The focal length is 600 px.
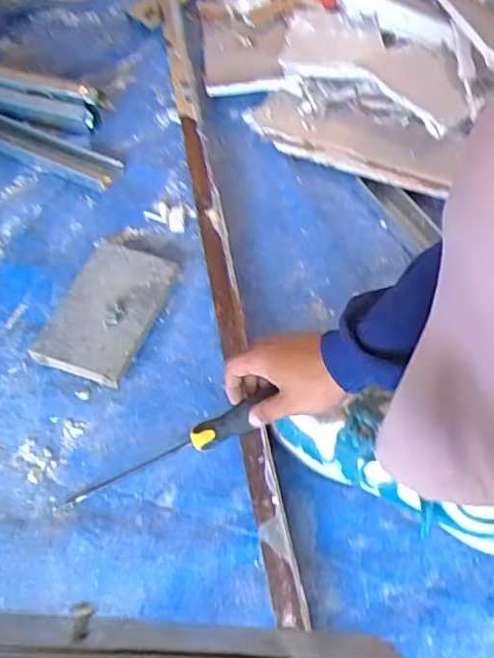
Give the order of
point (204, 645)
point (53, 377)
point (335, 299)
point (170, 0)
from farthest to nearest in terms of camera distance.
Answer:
point (170, 0), point (335, 299), point (53, 377), point (204, 645)

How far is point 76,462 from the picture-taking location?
0.61 meters

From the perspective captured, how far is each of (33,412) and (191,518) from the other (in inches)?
7.88

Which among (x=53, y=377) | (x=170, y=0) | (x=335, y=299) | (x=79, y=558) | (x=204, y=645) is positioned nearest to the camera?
(x=204, y=645)

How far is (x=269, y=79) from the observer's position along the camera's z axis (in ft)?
2.87

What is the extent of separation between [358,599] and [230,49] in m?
0.76

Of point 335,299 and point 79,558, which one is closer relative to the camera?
point 79,558

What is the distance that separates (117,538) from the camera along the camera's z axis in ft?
1.88

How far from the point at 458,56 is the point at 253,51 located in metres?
0.32

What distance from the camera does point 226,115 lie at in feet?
2.92

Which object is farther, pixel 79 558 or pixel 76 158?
pixel 76 158

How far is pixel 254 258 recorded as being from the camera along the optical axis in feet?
2.45

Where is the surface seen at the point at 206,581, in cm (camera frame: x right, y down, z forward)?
(-3.8, 23.7, 56.9)

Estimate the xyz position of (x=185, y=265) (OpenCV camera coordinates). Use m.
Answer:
(-0.077, -0.079, 0.747)

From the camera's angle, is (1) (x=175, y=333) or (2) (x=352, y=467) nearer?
(2) (x=352, y=467)

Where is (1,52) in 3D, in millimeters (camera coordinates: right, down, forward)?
(-390, -439, 939)

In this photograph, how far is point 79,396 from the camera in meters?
0.64

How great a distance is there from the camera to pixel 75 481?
0.60 meters

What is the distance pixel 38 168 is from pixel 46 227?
10.5cm

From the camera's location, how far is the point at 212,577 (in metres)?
0.57

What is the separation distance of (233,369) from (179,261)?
0.759ft

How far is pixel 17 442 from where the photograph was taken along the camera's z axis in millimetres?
618

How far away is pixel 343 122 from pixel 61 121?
0.40 meters
